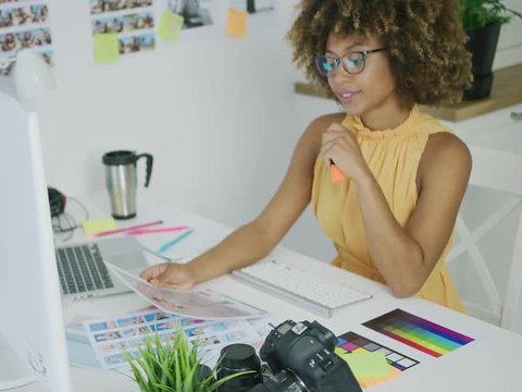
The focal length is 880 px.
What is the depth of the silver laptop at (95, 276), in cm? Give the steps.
Edge pixels: (58, 274), (148, 261)
Actual span ≈ 20.0 cm
Span in pixels = √((148 - 58)² + (274 - 261)²) = 91 px
Depth = focal length · actual span / span in pixels = 880 · 20.0 / 91 = 193.4 cm
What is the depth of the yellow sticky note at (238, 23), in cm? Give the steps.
Edge pixels: (236, 8), (237, 38)
Actual span ≈ 8.7 cm
Span in pixels = √((237 - 236)² + (38 - 8)²) = 30 px
Depth = focal length · actual span / span in pixels = 880 · 8.7 / 30 = 255.2 cm
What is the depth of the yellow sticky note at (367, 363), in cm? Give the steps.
Edge pixels: (336, 351), (389, 374)
Actual span ≈ 9.5 cm
Span in pixels = √((389 - 336)² + (374 - 351)²) = 58 px
Depth = focal length · actual span / span in pixels = 880 · 9.5 / 58 = 144.1 cm
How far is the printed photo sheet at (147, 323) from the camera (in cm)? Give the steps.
Edge pixels: (91, 346), (269, 317)
Actual span ≈ 32.4 cm
Span in pixels = √((269 - 91)² + (346 - 317)²) = 180 px
Depth = focal length · actual span / span in pixels = 880 · 32.4 / 180 = 158.4 cm
